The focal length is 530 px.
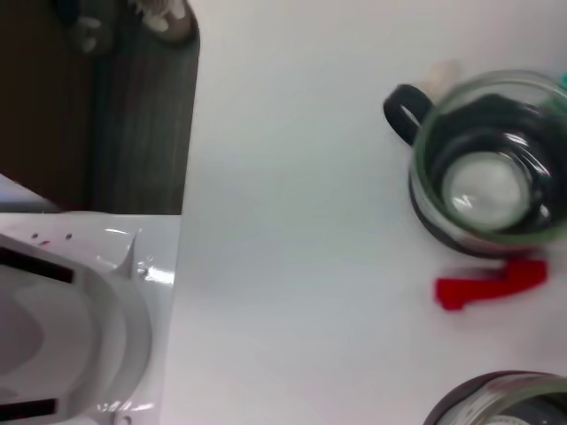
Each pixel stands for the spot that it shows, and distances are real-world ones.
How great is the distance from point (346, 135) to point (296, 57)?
5.6 centimetres

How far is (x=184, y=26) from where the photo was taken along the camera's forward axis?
1274 mm

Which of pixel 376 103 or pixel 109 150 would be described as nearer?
pixel 376 103

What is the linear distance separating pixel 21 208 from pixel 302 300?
915 millimetres

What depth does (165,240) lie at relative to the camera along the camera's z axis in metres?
0.827

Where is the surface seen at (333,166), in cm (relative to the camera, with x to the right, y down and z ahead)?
(2.4, -2.6, 28.5)

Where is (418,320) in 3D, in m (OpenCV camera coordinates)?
(0.062, 0.051, 0.260)

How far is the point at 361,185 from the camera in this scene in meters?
0.280

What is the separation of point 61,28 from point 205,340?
1113mm

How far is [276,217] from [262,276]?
3.2 centimetres

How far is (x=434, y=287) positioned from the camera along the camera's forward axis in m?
0.262

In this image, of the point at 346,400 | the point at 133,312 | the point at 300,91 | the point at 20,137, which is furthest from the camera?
the point at 20,137

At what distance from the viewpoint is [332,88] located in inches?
11.67

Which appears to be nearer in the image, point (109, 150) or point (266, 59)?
point (266, 59)

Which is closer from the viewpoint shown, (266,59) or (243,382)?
(243,382)

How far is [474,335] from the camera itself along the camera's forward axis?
0.254 meters

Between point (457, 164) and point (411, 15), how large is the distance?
0.090 m

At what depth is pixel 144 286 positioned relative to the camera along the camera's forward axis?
0.814 metres

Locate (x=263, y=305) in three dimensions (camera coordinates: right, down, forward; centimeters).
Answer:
(-1.3, 4.6, 27.3)

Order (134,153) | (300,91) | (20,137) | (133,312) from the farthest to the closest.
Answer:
(134,153), (20,137), (133,312), (300,91)

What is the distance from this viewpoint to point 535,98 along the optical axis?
248mm

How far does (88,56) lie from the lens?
1.283 meters

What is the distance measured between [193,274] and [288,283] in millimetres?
51
